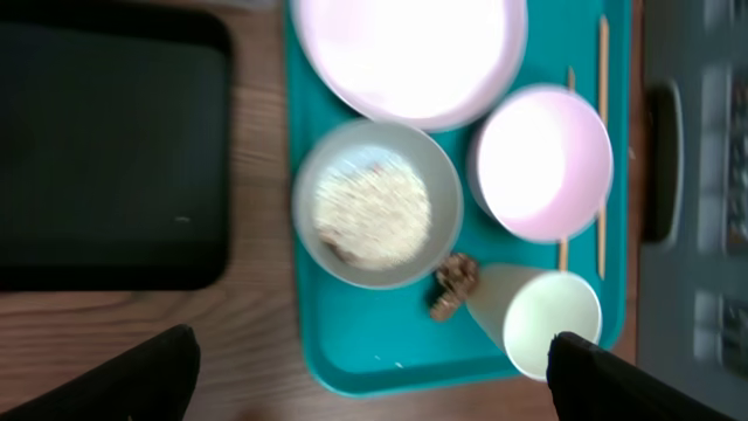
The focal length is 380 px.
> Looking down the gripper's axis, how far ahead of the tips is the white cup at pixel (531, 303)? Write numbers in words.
Fourteen centimetres.
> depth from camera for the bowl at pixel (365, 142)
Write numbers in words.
Thirty centimetres.
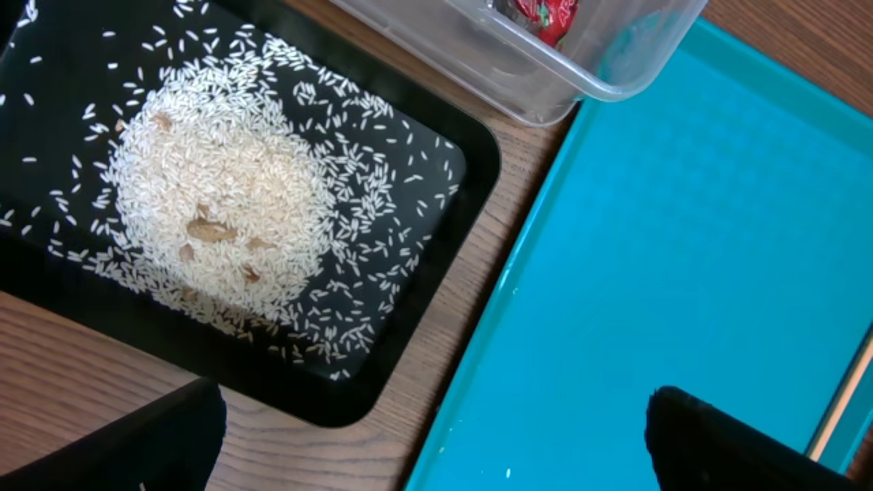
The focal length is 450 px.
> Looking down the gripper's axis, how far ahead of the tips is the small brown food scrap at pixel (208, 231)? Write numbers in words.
Sixteen centimetres.
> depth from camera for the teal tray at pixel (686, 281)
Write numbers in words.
Thirty centimetres.
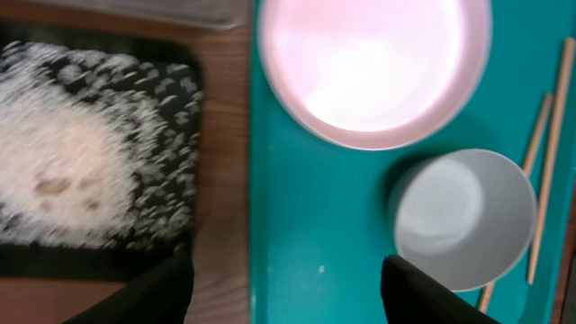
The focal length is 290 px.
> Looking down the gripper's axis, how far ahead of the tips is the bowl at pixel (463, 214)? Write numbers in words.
Sixteen centimetres.
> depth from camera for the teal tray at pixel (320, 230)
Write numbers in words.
Twenty-eight centimetres.
